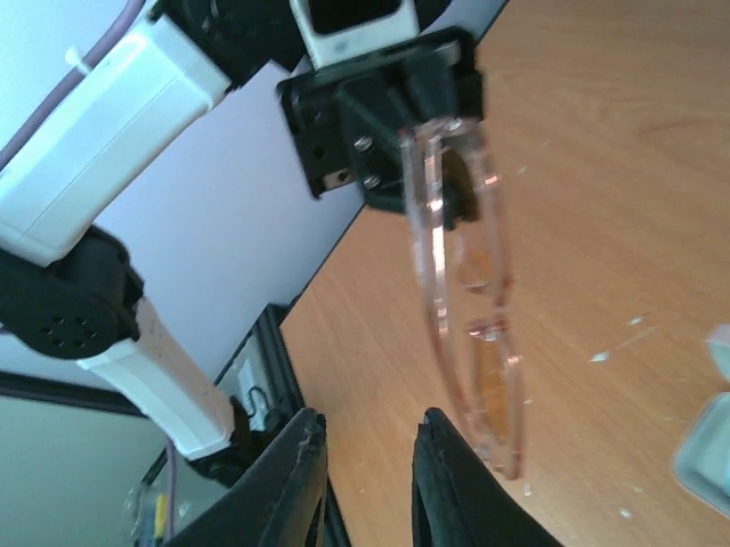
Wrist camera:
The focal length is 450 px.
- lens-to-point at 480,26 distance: 65.9 cm
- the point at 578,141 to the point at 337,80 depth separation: 23.9 cm
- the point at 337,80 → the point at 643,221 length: 29.3 cm
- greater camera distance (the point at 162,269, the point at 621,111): The point at 162,269
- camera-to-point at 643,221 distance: 35.9 cm
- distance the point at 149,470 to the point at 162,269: 46.7 cm
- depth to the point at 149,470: 90.4 cm
